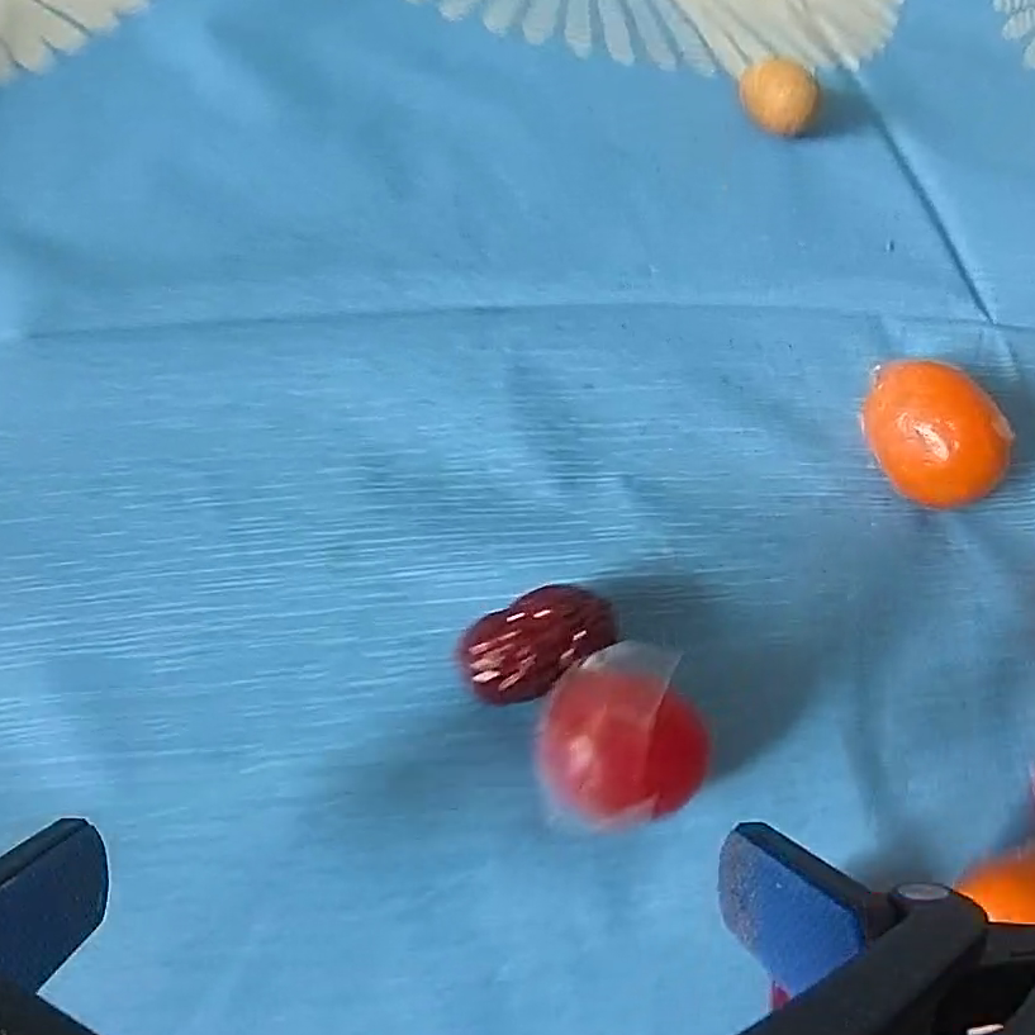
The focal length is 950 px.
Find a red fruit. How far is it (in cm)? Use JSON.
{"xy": [526, 645], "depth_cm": 18.5}
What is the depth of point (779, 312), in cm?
23.9
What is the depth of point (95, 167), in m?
0.247
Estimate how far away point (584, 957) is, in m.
0.172
